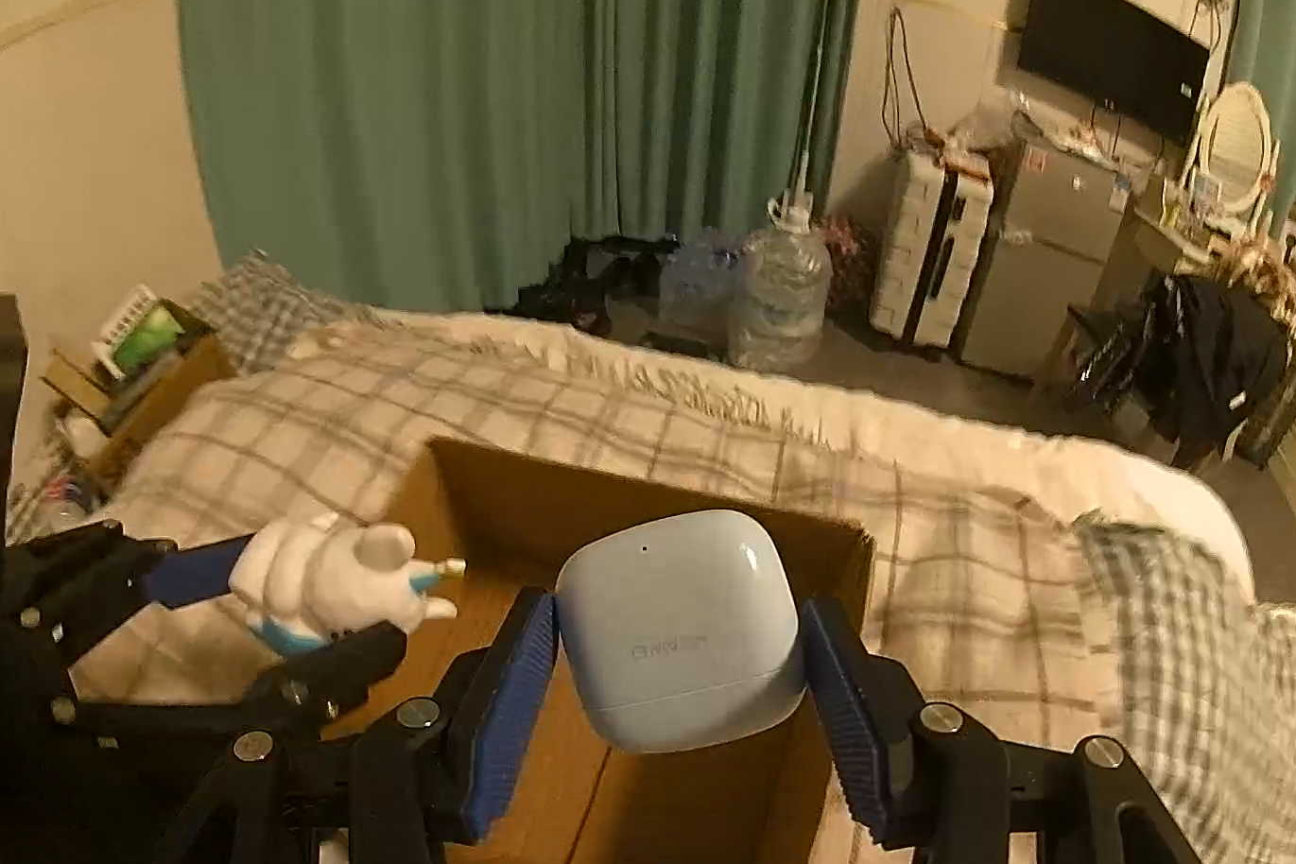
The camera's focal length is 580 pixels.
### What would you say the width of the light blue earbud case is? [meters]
0.045 metres.

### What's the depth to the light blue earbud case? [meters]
0.104 metres.

